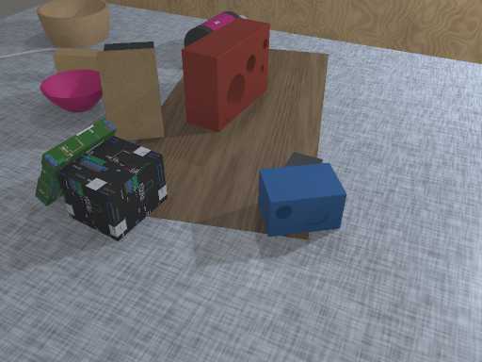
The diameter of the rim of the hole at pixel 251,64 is 2.7 cm.
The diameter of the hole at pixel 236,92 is 5.1 cm.
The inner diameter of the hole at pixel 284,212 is 1.7 cm.
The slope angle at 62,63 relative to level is 90°.
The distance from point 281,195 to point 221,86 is 21.1 cm.
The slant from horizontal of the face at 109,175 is 0°.
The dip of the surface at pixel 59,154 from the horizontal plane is 30°.
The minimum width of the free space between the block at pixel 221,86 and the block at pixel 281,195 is 15.7 cm.
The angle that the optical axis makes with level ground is 38°.
